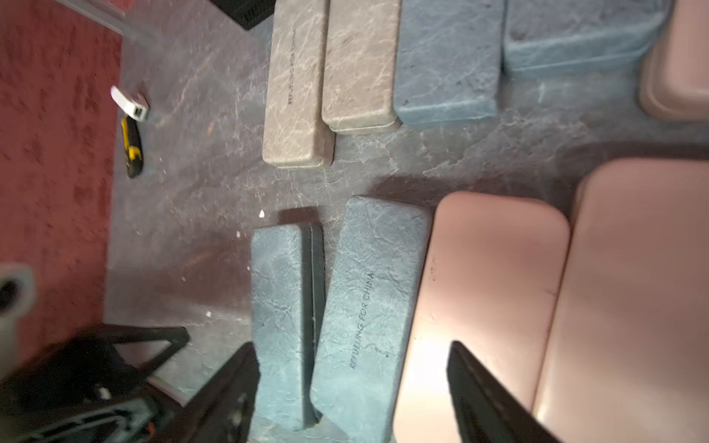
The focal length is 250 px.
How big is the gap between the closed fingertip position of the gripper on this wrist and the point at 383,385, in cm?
9.5

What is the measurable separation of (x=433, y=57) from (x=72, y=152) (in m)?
0.79

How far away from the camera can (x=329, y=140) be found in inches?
9.09

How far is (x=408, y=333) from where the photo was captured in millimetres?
165

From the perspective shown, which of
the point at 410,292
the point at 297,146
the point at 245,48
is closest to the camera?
the point at 410,292

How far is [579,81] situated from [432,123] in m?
0.09

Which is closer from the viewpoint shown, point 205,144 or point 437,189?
point 437,189

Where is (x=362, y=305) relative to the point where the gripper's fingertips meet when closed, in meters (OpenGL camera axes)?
(0.009, -0.009, -0.086)

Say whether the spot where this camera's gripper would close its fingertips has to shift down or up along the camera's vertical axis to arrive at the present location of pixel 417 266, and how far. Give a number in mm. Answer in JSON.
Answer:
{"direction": "up", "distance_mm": 21}

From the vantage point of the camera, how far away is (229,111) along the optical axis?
341 mm

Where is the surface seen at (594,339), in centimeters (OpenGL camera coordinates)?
(11.7, -5.4, -11.8)

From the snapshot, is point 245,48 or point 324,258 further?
point 245,48

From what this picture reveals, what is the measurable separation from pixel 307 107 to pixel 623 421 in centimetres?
26.1

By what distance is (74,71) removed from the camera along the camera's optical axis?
56.6cm

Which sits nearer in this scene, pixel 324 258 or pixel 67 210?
pixel 324 258

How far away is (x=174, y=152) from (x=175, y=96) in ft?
0.30

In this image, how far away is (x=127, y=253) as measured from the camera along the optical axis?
49.8 centimetres

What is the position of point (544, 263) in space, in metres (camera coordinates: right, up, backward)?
(0.102, -0.022, -0.130)

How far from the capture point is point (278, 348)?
0.22 meters

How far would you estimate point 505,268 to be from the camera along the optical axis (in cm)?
13.9

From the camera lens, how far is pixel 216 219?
1.118ft

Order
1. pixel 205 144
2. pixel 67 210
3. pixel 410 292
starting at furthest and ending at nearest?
1. pixel 67 210
2. pixel 205 144
3. pixel 410 292

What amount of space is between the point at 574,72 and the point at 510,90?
0.03 metres

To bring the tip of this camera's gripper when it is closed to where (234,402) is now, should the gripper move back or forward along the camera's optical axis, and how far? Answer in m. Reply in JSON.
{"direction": "back", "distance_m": 0.017}

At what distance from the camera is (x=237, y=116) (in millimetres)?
330

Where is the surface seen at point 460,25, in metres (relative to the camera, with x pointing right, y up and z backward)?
(0.069, 0.112, -0.155)

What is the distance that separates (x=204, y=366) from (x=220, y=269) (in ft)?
0.41
